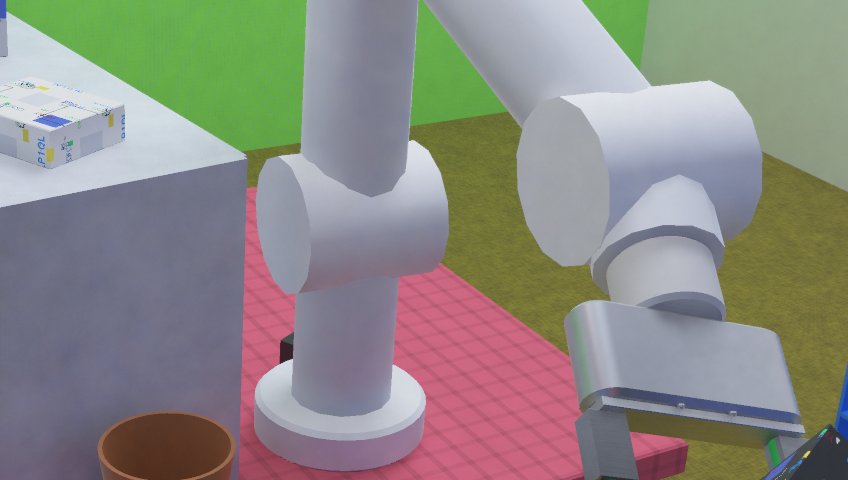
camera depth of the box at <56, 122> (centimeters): 102
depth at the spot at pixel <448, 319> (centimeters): 144
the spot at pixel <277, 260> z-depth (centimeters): 116
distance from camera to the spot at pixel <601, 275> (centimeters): 92
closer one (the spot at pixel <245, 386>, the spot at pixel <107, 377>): spot at pixel <107, 377>
